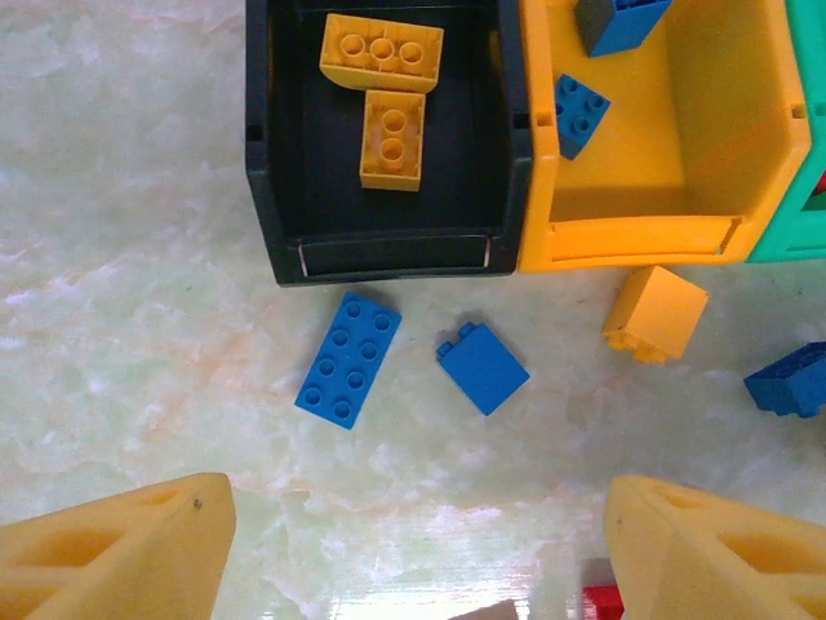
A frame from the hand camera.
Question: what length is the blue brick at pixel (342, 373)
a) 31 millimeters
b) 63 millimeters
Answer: b

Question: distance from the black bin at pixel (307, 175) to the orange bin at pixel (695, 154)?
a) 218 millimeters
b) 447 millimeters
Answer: a

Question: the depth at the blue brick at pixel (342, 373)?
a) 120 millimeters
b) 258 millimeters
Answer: b

